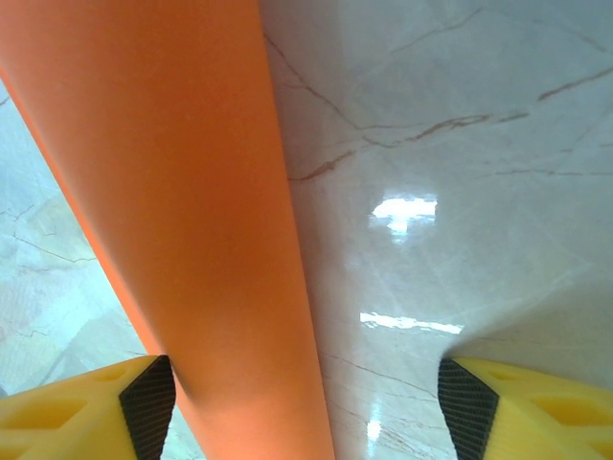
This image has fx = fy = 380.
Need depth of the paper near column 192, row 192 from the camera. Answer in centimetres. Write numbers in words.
seven centimetres

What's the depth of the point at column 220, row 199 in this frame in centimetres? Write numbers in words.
seven centimetres

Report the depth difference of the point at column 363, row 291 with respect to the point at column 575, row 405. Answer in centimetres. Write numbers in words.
two centimetres

